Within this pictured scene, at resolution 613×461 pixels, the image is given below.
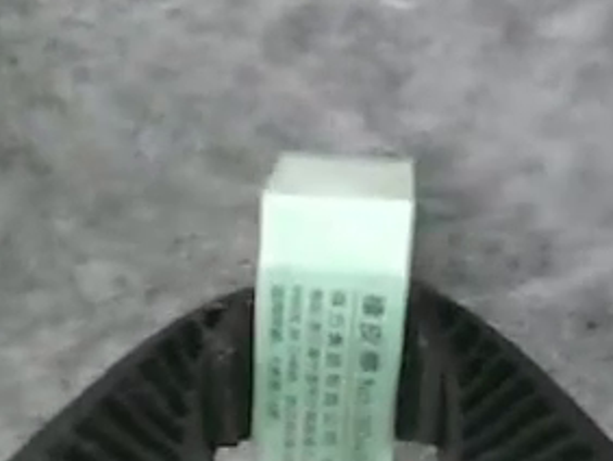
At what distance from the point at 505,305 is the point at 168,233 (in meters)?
0.041

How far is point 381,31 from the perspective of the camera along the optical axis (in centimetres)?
10.6

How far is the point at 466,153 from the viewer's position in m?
0.110

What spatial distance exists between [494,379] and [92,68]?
56 millimetres

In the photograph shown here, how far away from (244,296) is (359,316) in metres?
0.015

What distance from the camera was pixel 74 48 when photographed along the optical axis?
10.9 cm

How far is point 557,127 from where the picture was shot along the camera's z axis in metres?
0.108

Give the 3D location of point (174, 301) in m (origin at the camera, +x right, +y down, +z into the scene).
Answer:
(-0.016, 0.008, 0.120)

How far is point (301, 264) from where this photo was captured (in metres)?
0.108

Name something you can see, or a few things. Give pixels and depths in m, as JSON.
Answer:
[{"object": "pale green eraser", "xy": [333, 296], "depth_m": 0.109}]

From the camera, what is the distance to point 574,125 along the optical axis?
0.108m

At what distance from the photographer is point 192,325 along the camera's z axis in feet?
0.386

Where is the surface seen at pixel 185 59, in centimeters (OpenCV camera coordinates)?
(-1.3, -1.9, 10.9)

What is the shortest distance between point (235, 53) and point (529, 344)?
50mm

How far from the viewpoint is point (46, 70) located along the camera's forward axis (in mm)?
110
